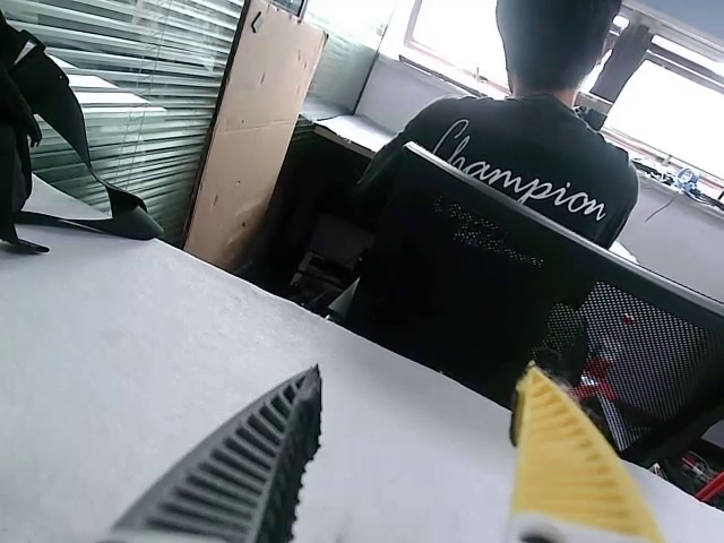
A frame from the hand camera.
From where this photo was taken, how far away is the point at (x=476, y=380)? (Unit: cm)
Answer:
61 cm.
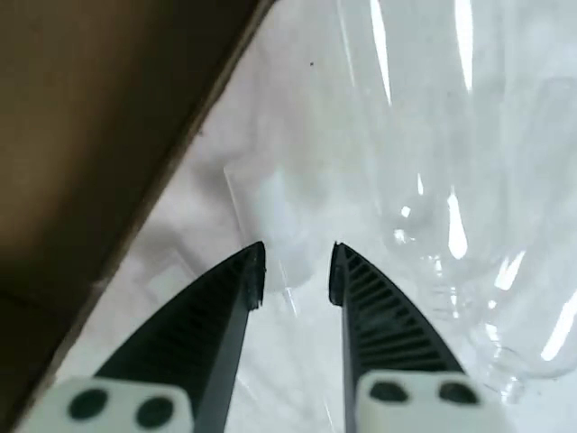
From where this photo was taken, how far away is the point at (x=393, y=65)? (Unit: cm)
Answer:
14 cm.
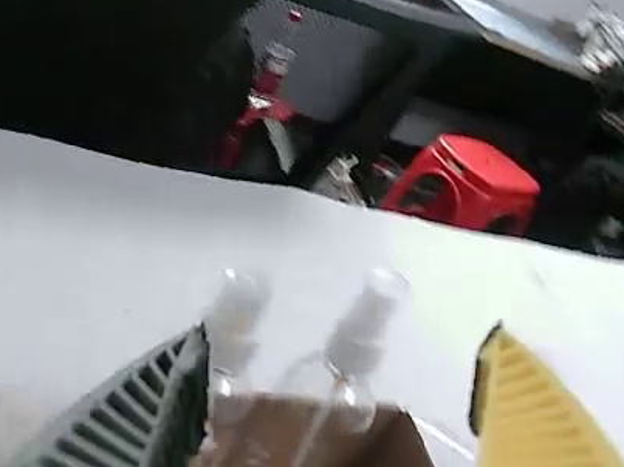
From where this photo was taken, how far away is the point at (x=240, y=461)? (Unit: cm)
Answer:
35 cm.
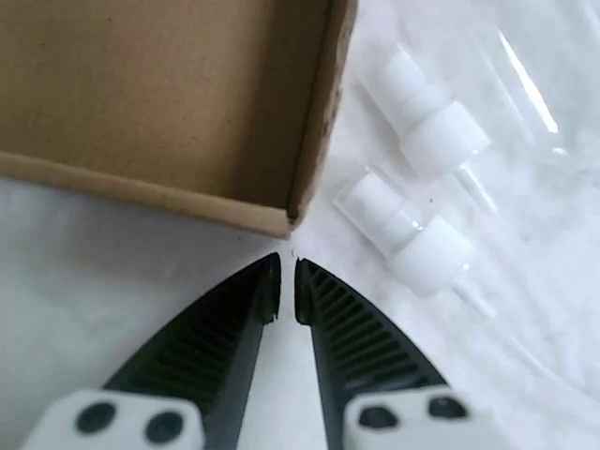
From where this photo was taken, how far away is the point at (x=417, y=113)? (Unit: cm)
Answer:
15 cm.
